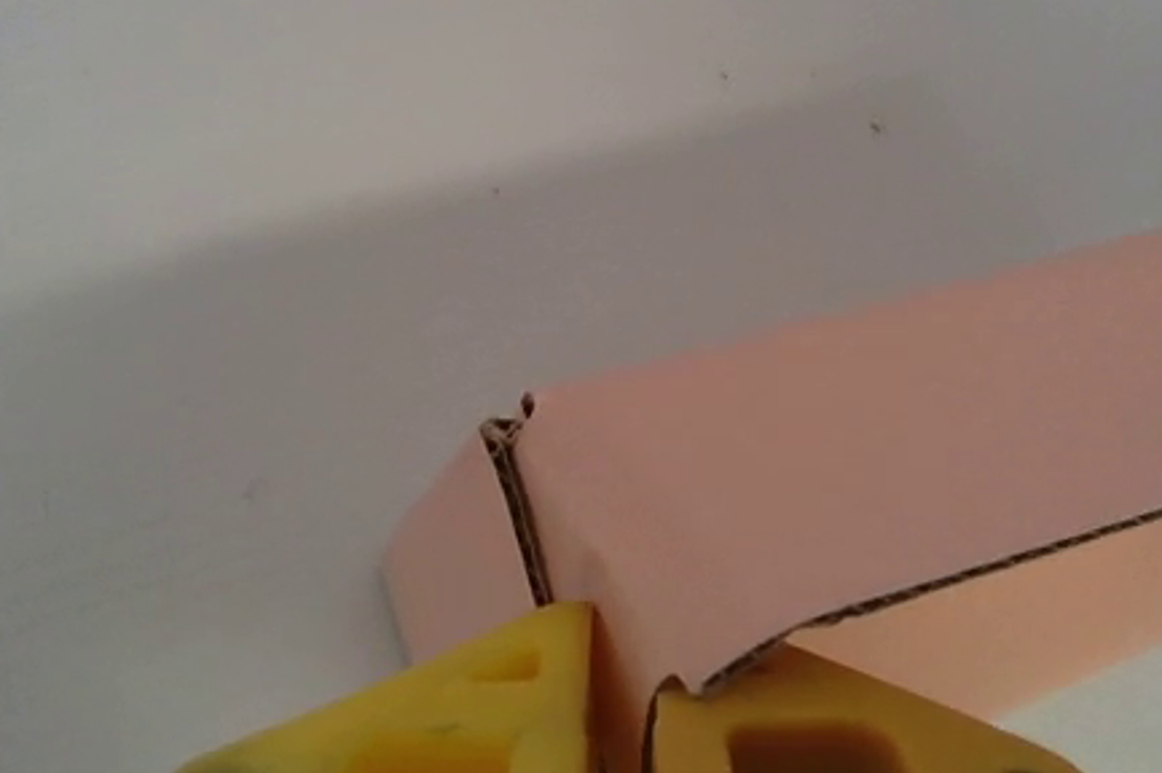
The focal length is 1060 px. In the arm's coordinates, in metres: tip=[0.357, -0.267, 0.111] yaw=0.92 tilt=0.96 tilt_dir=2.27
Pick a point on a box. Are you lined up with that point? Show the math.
Box: at (956, 414)
Going straight down, the gripper lands at: (446, 740)
Gap right in the image ≈ 0.033 m
Gap up in the image ≈ 0.024 m
Image right, in the arm's axes = (cos(yaw), sin(yaw)) = (cos(0.92), sin(0.92)) = (0.606, 0.796)
Image up, in the arm's axes = (-sin(yaw), cos(yaw)) = (-0.796, 0.606)
Move = gap right * image right + gap up * image up = 0.033 * (0.606, 0.796) + 0.024 * (-0.796, 0.606) = (0.001, 0.041) m
Goal = tip + move = (0.357, -0.267) + (0.001, 0.041) = (0.358, -0.226) m
Length of the move = sqrt(0.001^2 + 0.041^2) = 0.041 m
Lined up (within 0.02 m)? 0.041 >= 0.02, so no
